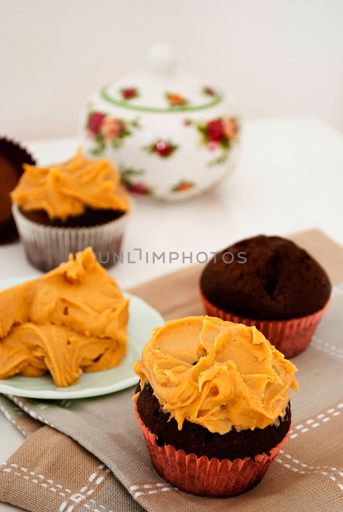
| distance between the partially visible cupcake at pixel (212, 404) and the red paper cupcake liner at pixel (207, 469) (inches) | 1.4 |
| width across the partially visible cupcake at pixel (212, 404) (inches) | 2.8 |
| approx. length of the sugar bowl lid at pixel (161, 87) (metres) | 0.086 |
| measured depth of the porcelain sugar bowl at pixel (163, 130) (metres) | 0.669 |
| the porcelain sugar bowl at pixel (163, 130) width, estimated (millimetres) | 113 |
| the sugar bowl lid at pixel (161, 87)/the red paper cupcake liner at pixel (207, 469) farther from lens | sugar bowl lid |
